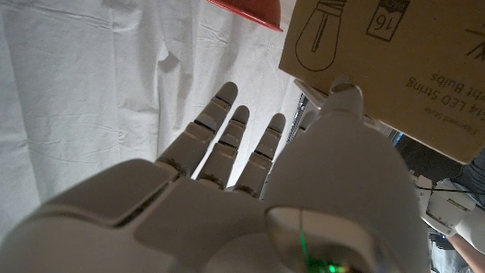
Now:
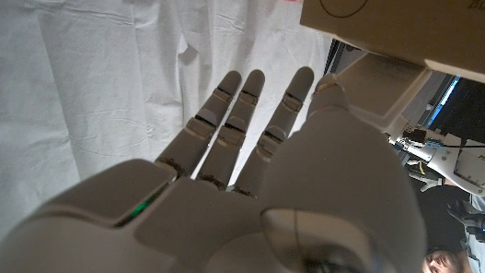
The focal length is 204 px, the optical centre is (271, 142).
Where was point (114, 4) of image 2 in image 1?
[92, 6]
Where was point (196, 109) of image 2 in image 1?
[175, 117]
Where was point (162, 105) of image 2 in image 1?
[137, 111]
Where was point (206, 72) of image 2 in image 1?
[186, 81]
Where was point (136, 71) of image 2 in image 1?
[111, 75]
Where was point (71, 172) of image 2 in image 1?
[27, 179]
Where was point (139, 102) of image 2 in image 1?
[112, 107]
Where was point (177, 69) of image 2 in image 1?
[155, 76]
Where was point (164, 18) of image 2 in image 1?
[145, 25]
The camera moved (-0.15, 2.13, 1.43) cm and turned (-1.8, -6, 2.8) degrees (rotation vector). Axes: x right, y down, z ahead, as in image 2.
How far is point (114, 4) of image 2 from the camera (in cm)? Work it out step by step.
In image 1: (92, 6)
Lens distortion: small, but non-square pixels can throw off triangulation
Depth by eye: about 50.7 cm
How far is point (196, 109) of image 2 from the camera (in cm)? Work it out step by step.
In image 1: (175, 117)
Lens distortion: small
Without the rotation = (175, 117) rotated by (1.8, 6, -2.8) degrees = (198, 116)
Parallax in y = 116 - 109 = 7 px, too small to triangulate
Depth by eye: about 74.6 cm
